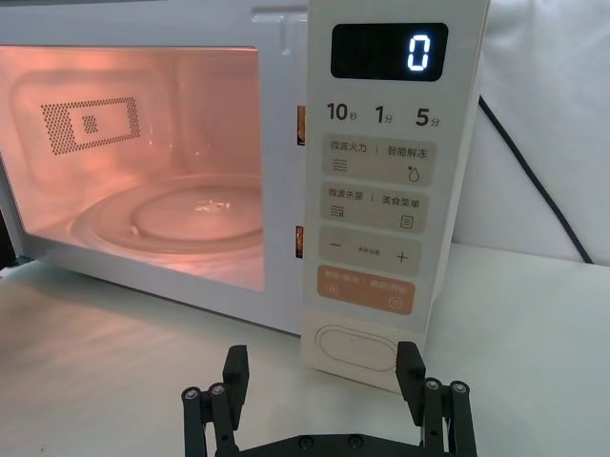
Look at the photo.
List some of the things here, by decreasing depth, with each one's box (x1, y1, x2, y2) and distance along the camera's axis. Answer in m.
black power cord: [478, 96, 594, 265]; 0.444 m
glass turntable plate: [78, 176, 263, 254]; 0.426 m
white microwave oven: [0, 0, 488, 386]; 0.212 m

